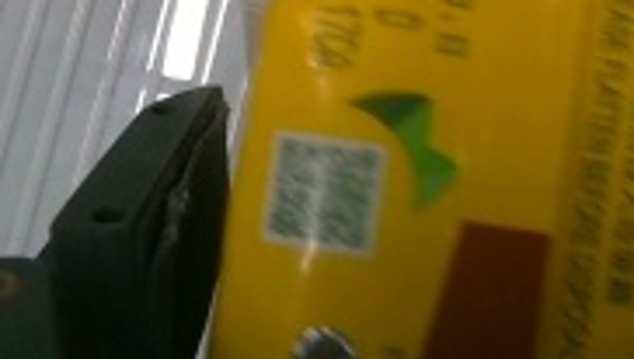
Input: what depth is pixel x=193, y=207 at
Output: 8.4 centimetres.
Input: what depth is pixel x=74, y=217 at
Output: 7.1 centimetres.
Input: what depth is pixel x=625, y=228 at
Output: 7.2 centimetres.
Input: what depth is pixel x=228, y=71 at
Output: 18.5 centimetres.
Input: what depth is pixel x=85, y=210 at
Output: 7.3 centimetres.
